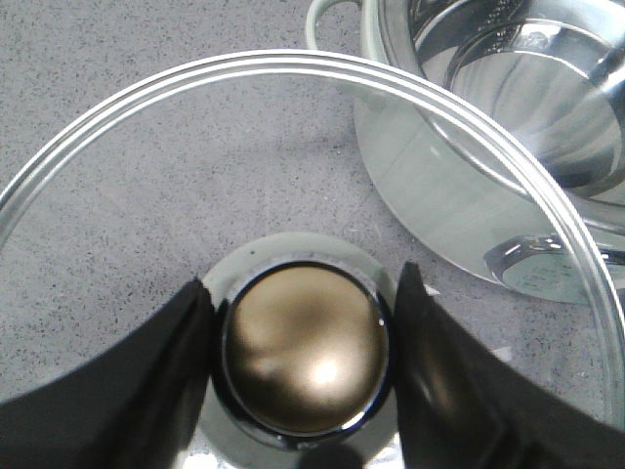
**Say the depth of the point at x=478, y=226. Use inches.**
9.4

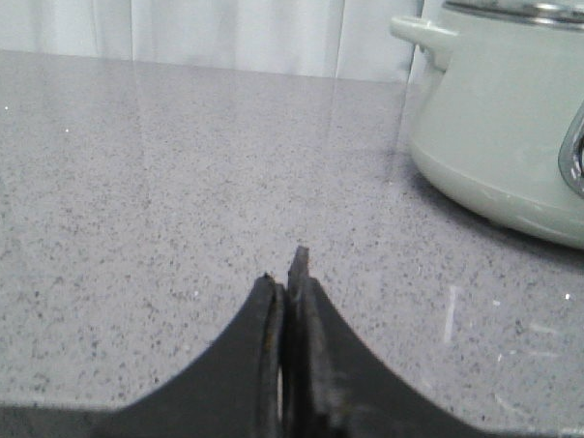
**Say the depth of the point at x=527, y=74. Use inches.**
10.7

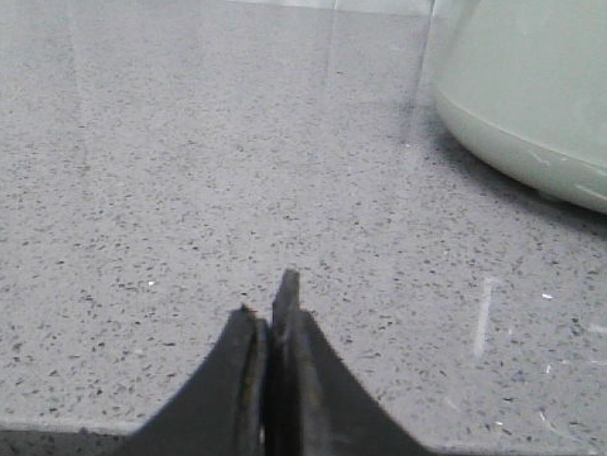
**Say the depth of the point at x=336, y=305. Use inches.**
9.4

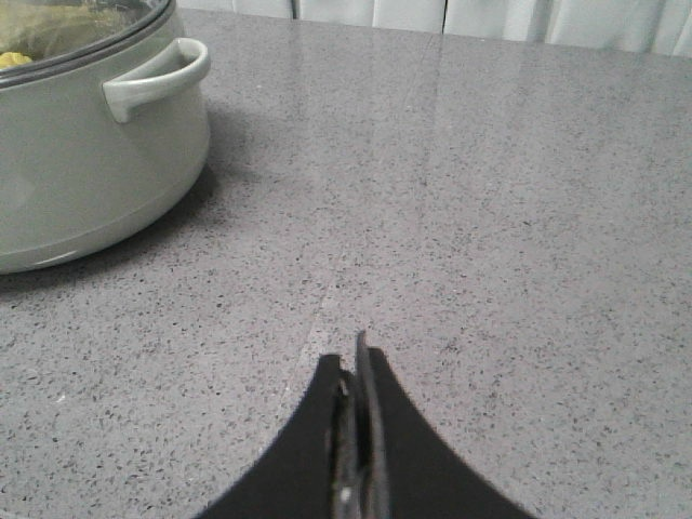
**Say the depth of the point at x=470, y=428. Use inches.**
10.7

